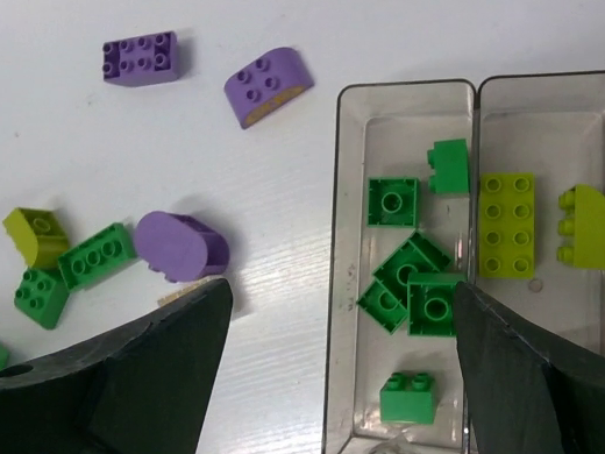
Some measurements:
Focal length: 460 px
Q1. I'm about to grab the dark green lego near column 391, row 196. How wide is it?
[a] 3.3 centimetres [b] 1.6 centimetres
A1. a

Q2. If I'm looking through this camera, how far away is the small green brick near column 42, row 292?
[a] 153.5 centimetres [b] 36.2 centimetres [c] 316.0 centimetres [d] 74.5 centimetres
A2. b

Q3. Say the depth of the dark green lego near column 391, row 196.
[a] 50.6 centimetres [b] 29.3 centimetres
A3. b

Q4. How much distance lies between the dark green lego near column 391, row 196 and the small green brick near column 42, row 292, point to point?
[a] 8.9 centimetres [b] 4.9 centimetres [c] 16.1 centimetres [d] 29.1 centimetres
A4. d

